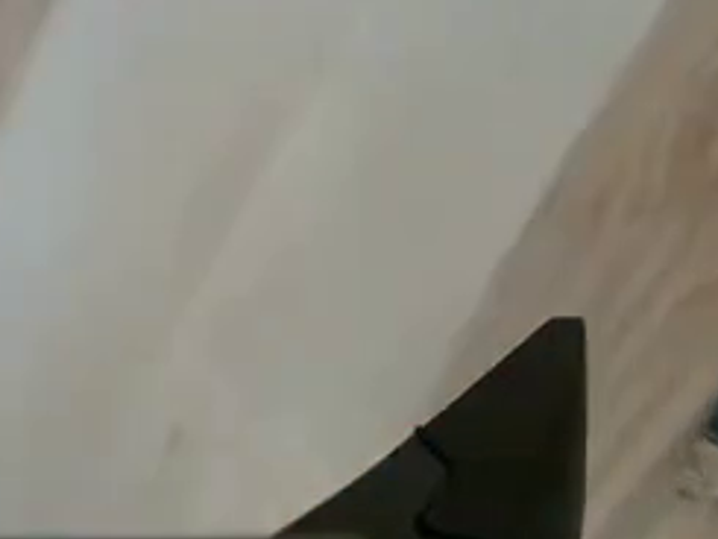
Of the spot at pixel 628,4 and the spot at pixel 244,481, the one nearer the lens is the spot at pixel 628,4.
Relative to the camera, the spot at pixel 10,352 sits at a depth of 0.196 m.
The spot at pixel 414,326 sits 0.174 m from the camera.
